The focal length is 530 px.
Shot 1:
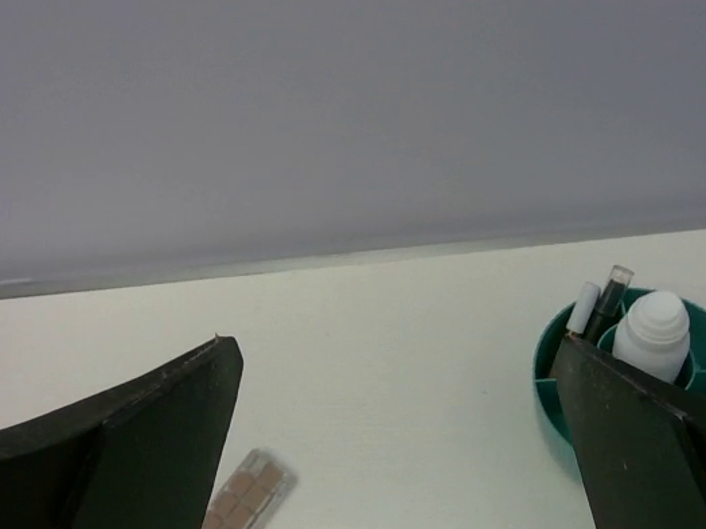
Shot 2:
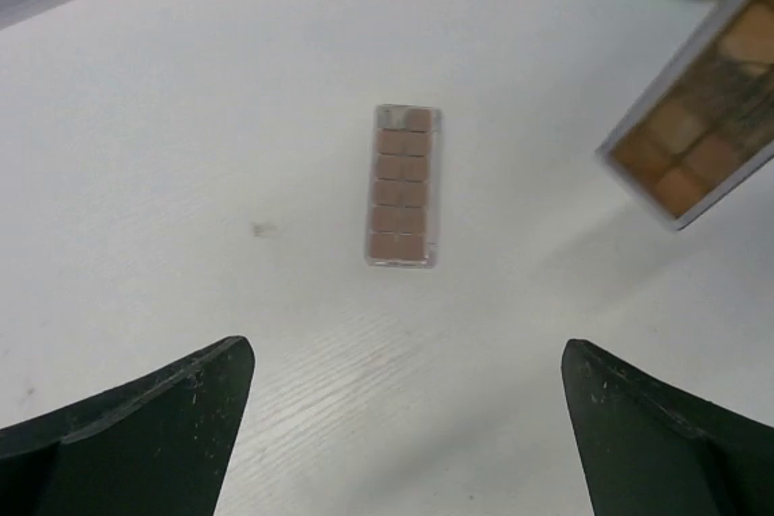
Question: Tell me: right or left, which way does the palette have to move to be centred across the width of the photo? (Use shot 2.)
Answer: Left

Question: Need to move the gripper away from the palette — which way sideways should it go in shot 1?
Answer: Right

